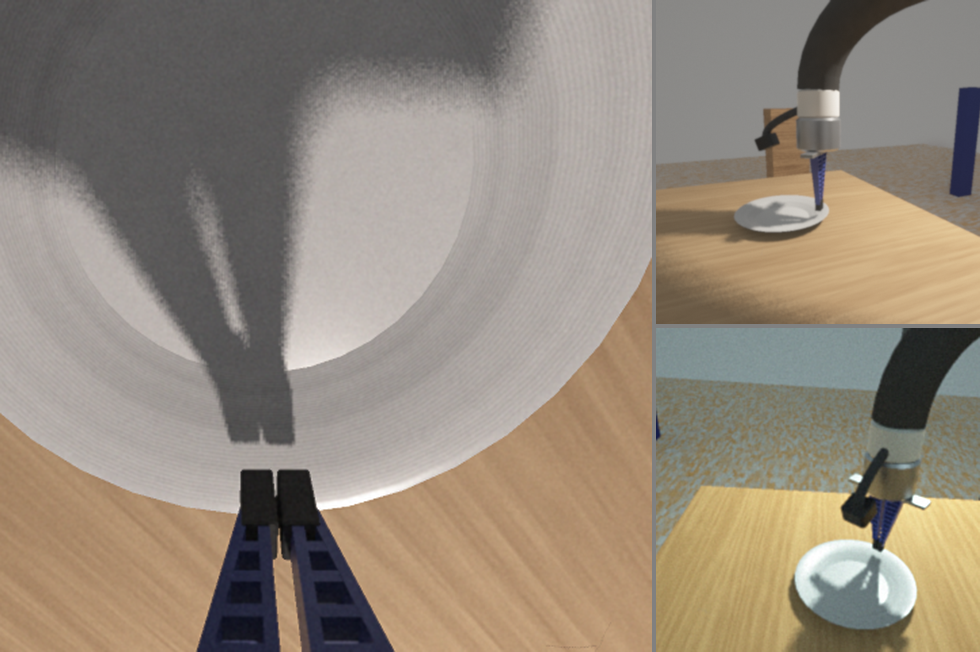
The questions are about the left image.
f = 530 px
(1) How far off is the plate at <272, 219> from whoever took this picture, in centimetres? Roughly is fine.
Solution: 13 cm
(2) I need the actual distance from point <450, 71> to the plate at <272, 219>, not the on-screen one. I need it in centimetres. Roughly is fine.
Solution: 5 cm
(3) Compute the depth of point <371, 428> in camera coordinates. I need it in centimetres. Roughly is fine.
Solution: 15 cm
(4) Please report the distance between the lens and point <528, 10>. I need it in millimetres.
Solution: 115 mm
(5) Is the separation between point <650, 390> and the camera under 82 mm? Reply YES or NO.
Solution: NO
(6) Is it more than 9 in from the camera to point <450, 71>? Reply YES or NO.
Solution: NO
